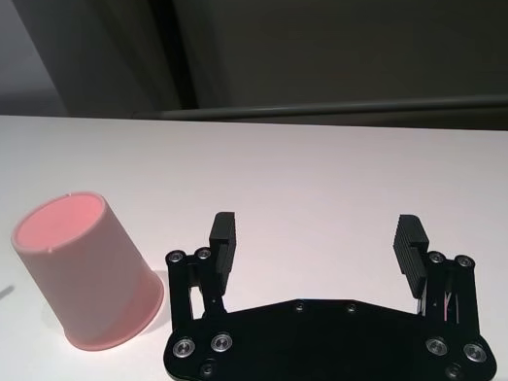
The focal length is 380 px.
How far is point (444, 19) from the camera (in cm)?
78.9
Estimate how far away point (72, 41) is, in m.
0.643
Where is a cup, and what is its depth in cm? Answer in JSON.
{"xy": [85, 271], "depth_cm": 20.9}
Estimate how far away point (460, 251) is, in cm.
27.1
